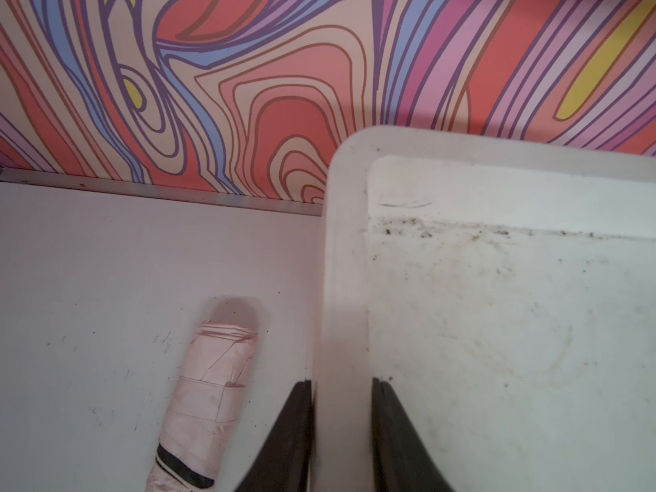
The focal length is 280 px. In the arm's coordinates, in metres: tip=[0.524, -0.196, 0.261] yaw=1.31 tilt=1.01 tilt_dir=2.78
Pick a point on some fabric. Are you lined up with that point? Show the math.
Fabric: at (203, 411)
Where the gripper would land, going straight down: (341, 397)
Error right in the image ≈ -0.098 m
Error up in the image ≈ -0.001 m
Image right, in the arm's axes = (cos(yaw), sin(yaw)) = (cos(1.31), sin(1.31)) = (0.258, 0.966)
Image up, in the arm's axes = (-sin(yaw), cos(yaw)) = (-0.966, 0.258)
Move = error right × image right + error up × image up = -0.098 × (0.258, 0.966) + (-0.001) × (-0.966, 0.258) = (-0.024, -0.095) m
Goal = tip + move = (0.524, -0.196) + (-0.024, -0.095) = (0.500, -0.291) m
Distance to move = √((-0.024)² + (-0.095)²) = 0.098 m
Lined up (within 0.02 m)? 0.098 ≥ 0.02, so no
